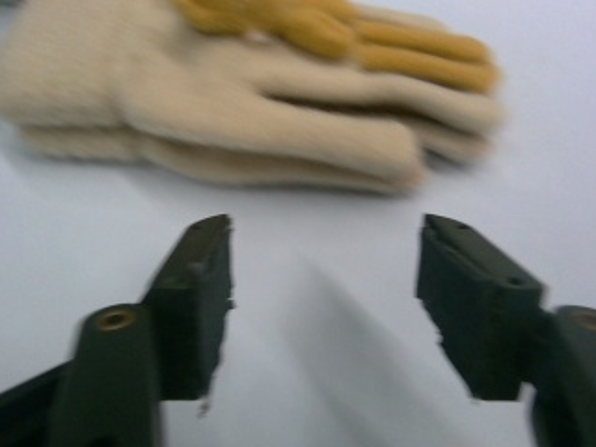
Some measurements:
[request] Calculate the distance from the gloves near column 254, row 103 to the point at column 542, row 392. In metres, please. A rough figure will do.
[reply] about 0.12 metres
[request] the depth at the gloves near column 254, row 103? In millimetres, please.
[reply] about 145 millimetres
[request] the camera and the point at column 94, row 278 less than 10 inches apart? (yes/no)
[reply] yes
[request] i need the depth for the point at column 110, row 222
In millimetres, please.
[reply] about 152 millimetres
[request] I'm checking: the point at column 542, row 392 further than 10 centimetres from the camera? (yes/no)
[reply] no
